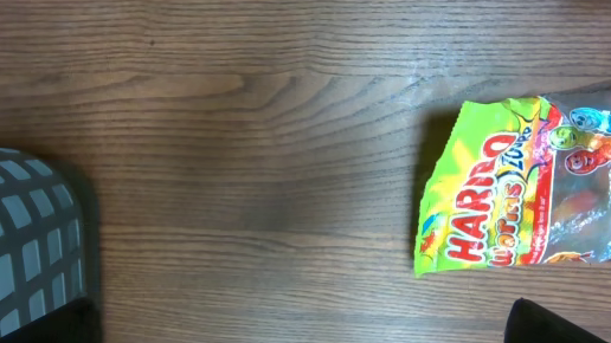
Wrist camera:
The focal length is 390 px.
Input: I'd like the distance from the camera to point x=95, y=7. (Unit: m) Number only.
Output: 0.29
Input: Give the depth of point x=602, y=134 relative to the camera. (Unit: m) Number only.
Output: 0.24
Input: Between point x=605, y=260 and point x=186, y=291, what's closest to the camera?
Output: point x=605, y=260
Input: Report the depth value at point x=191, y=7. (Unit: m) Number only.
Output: 0.29
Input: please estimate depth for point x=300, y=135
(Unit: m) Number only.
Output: 0.30
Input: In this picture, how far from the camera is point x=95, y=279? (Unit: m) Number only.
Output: 0.33
